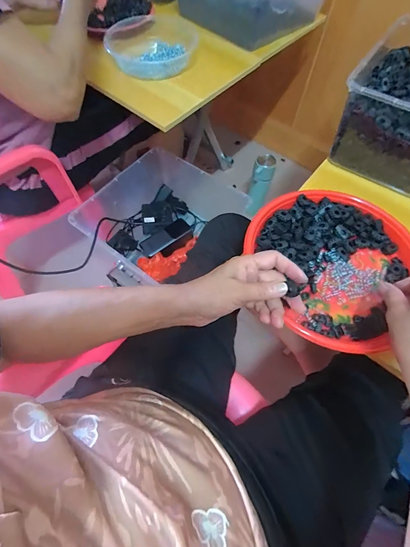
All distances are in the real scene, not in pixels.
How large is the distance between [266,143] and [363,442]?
1.173 meters

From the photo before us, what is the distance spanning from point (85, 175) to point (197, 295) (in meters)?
0.534

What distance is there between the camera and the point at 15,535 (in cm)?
18.0

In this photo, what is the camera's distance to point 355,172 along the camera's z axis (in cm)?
52.4

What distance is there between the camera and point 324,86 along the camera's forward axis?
3.368 feet

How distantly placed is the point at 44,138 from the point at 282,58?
0.784m

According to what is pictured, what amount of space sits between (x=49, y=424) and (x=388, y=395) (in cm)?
43.0

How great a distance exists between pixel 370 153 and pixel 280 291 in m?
0.323

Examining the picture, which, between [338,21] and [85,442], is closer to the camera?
[85,442]

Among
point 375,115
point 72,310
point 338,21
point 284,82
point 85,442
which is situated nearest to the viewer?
point 85,442

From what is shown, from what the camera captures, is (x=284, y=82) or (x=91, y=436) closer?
(x=91, y=436)

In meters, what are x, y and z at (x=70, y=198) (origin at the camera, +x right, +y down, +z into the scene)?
(-0.311, -0.179, 0.669)

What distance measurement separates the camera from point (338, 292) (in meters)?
0.407

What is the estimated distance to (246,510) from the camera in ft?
1.010

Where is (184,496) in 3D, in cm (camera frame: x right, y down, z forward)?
(-1.9, 19.5, 28.7)

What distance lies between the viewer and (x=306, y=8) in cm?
64.2

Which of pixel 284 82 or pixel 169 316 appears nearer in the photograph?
pixel 169 316

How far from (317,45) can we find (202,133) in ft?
1.500

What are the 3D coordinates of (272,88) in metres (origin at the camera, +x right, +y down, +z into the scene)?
(0.242, -0.671, 1.030)

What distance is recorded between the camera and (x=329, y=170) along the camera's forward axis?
1.769 ft

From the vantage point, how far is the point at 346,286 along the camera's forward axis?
41.2 centimetres

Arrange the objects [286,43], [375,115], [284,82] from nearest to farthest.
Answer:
1. [375,115]
2. [286,43]
3. [284,82]

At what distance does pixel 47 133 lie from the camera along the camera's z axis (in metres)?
0.561
